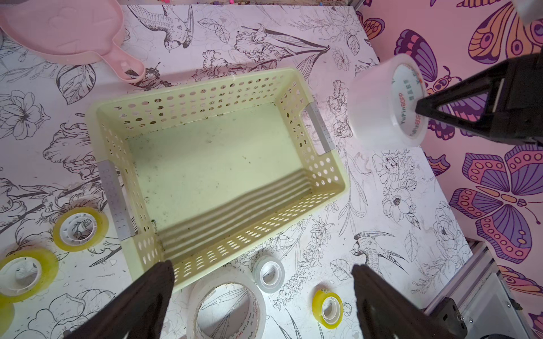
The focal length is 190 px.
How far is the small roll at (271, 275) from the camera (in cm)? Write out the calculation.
Real size ≈ 4.9 cm
Endpoints: (253, 270), (284, 279)
Size in pixels = √((284 - 253)² + (279 - 270)²) = 32 px
Depth = focal length · real size / size in pixels = 190 · 4.9 / 32 = 29.1 cm
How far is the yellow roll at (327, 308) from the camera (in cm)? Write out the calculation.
Real size ≈ 5.4 cm
Endpoints: (312, 302), (342, 315)
Size in pixels = √((342 - 312)² + (315 - 302)²) = 33 px
Depth = focal length · real size / size in pixels = 190 · 5.4 / 33 = 31.1 cm
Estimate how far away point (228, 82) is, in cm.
27.1
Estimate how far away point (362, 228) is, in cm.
38.2
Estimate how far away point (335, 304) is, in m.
0.315
